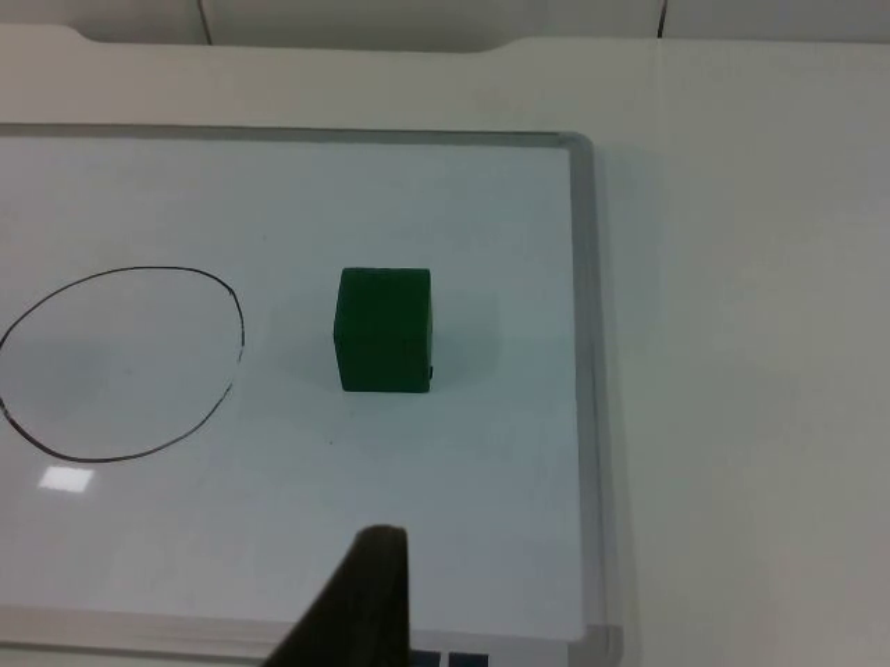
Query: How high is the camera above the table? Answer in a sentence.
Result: The camera is at 37.2 centimeters.
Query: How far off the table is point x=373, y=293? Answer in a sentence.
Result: Its height is 5.6 centimeters.
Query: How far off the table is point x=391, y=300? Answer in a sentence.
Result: It's 5.6 centimeters up.
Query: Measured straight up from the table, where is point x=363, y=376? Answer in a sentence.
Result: Its height is 1.7 centimeters.
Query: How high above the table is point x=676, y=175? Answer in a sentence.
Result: It's 0.0 centimeters up.
